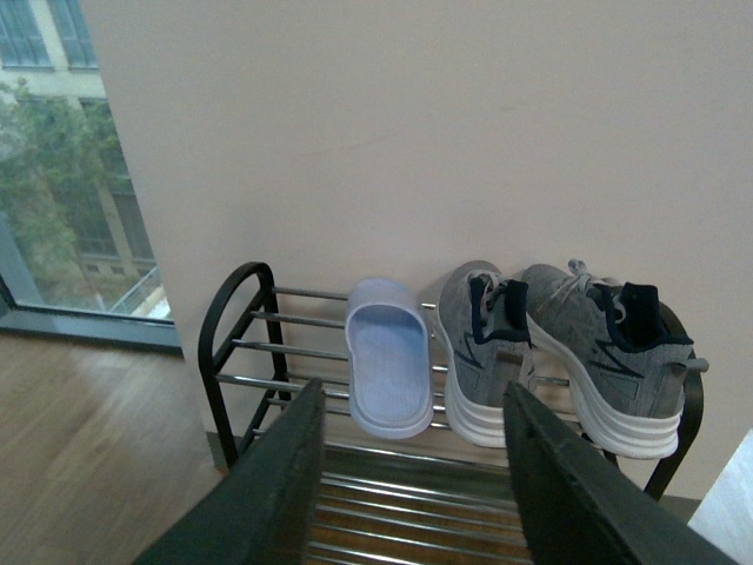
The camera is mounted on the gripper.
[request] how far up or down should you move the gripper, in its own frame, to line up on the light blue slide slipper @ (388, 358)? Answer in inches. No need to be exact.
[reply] Down: 10 in
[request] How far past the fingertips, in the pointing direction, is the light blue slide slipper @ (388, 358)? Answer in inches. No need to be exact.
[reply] About 12 in
